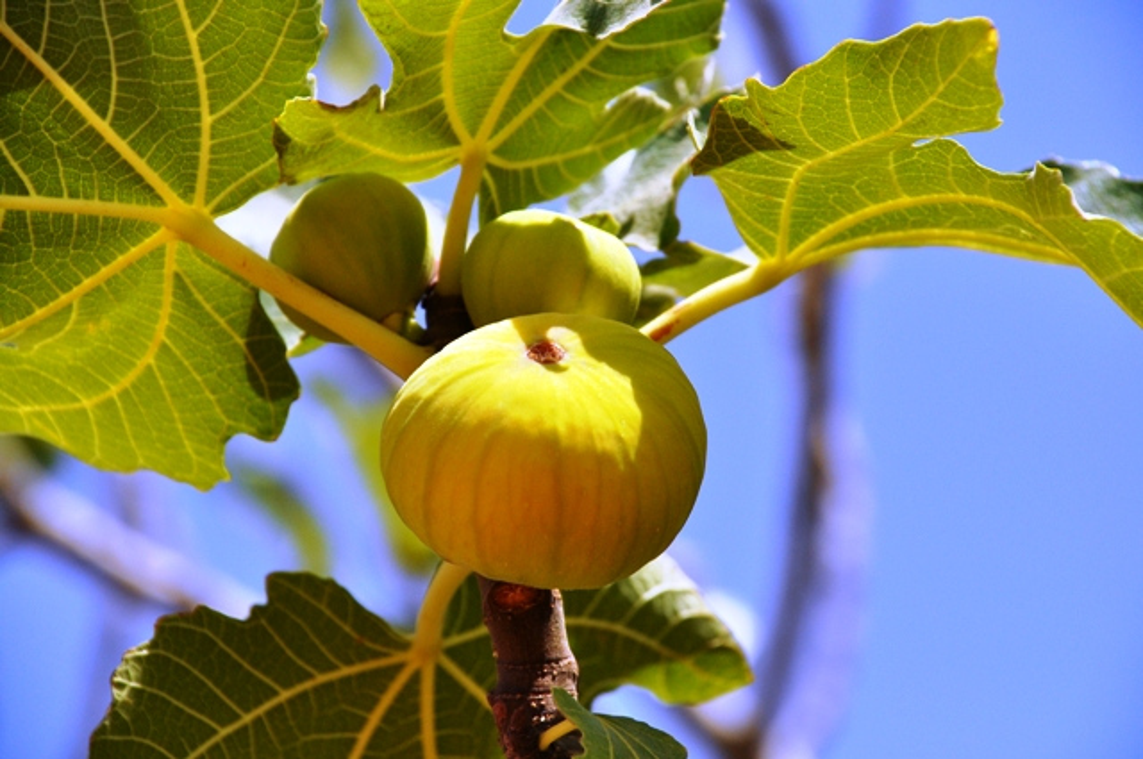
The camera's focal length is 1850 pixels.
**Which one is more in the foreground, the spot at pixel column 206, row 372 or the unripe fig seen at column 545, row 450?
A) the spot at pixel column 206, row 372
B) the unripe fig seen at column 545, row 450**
B)

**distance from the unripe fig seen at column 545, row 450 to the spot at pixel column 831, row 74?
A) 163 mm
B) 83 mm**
B)

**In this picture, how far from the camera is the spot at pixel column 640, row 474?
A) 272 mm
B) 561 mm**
A)

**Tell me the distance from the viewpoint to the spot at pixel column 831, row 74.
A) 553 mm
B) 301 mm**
B)

